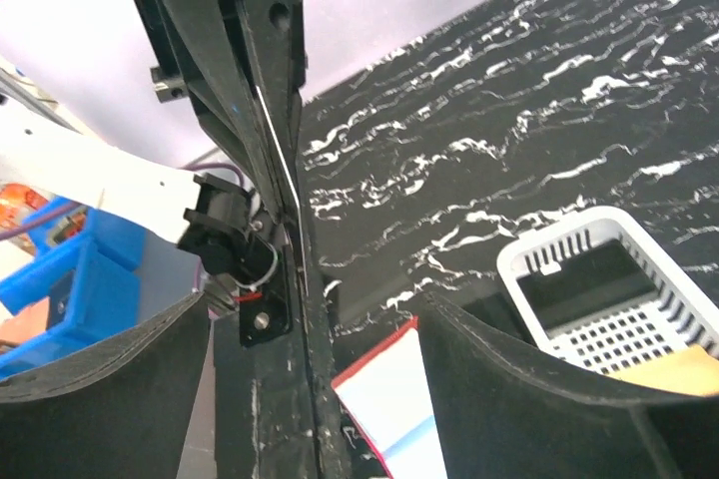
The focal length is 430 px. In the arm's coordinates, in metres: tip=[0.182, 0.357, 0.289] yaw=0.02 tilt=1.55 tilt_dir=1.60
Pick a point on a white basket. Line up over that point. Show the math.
White basket: at (607, 343)
Going straight down, the gripper lands at: (478, 456)
Gap right in the picture: about 0.116 m
Gap up in the picture: about 0.067 m
Picture right, in the arm's axes = (cos(yaw), sin(yaw)) = (cos(0.02), sin(0.02)) = (1.000, 0.020)
Picture up, in the arm's axes = (-sin(yaw), cos(yaw)) = (-0.020, 1.000)
Move = gap right * picture right + gap up * picture up = 0.116 * (1.000, 0.020) + 0.067 * (-0.020, 1.000) = (0.115, 0.069) m
Target = tip + move = (0.182, 0.357) + (0.115, 0.069) = (0.297, 0.426) m
Distance to move = sqrt(0.115^2 + 0.069^2) = 0.134 m
Lined up already (within 0.02 m)? 0.134 >= 0.02, so no
